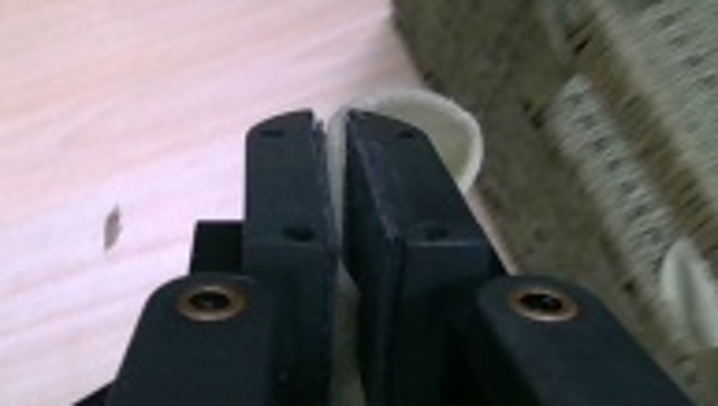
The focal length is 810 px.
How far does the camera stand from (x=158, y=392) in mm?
64

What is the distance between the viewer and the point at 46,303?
281 mm

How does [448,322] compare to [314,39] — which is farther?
[314,39]

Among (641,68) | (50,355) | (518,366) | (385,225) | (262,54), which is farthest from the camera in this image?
(262,54)

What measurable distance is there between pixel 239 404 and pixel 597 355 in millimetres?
31

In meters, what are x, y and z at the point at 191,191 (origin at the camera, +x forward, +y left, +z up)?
(0.301, 0.064, 0.004)

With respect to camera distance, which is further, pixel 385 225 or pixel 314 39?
pixel 314 39

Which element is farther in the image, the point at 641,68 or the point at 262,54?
the point at 262,54

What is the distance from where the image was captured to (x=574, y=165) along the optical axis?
0.801 feet

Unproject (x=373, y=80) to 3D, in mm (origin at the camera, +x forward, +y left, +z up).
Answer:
(327, -5, 50)

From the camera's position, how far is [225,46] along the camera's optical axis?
1.069 feet

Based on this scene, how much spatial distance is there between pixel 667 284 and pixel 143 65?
0.208 metres

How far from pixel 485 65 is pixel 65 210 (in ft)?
0.526

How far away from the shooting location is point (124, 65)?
12.51 inches

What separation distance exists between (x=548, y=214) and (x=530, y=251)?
26 millimetres

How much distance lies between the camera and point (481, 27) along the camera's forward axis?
265mm

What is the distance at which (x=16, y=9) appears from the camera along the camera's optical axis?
1.056ft

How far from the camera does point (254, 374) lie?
6.7 centimetres

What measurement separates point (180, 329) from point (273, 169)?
3.4cm

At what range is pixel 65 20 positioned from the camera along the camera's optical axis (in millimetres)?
322

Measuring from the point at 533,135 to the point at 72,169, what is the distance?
16.9cm

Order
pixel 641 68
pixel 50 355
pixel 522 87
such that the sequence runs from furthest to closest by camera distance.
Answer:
pixel 50 355, pixel 522 87, pixel 641 68

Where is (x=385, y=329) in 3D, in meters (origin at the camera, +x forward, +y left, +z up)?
(0.090, -0.003, -0.014)
